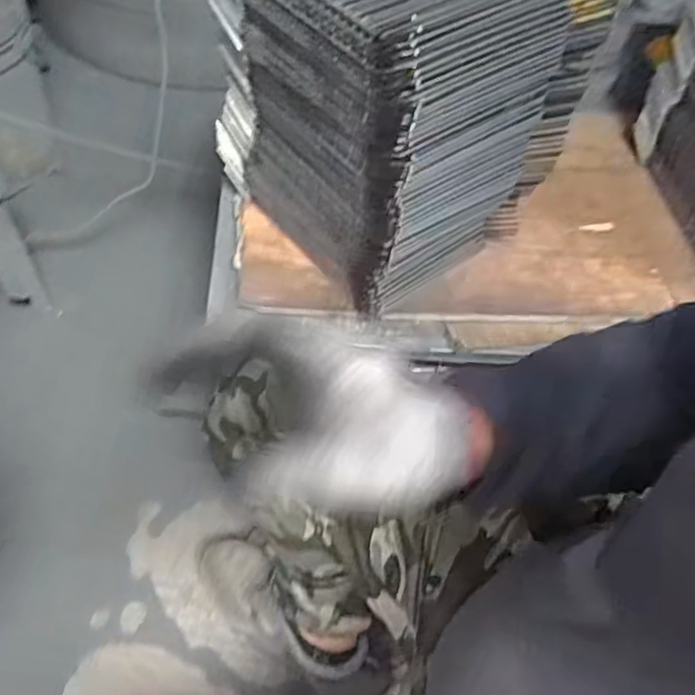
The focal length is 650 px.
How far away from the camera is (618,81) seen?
104.0cm

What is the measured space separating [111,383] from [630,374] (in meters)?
1.023

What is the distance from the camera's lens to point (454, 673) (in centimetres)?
38.8

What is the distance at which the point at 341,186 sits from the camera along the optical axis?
0.642 metres

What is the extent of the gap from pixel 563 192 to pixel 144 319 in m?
0.823

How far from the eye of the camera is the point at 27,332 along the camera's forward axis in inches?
45.32

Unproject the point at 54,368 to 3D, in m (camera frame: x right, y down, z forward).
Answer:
(-0.562, 0.040, 1.169)

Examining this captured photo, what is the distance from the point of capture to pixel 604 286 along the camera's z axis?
80.4 cm

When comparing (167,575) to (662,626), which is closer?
(662,626)

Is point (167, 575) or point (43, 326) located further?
point (43, 326)

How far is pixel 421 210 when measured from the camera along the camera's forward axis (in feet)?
2.091

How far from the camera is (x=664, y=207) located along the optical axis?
0.875 m

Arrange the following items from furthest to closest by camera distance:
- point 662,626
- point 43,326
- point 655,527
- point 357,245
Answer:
point 43,326 → point 357,245 → point 655,527 → point 662,626

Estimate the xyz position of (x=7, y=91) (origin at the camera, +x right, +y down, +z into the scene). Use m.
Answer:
(-0.711, -0.535, 1.261)

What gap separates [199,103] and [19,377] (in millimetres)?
865

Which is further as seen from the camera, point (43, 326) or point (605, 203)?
point (43, 326)

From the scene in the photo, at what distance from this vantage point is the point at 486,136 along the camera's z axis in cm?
62.0

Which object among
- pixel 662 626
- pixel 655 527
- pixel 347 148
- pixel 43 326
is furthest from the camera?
pixel 43 326

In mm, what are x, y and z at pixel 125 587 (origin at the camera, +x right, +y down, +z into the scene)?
(-378, 403, 1045)

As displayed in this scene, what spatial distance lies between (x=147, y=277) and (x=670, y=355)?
3.599 feet

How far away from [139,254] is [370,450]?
1.139 m

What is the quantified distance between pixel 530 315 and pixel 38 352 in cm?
88.0

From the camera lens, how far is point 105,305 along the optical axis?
127.1cm
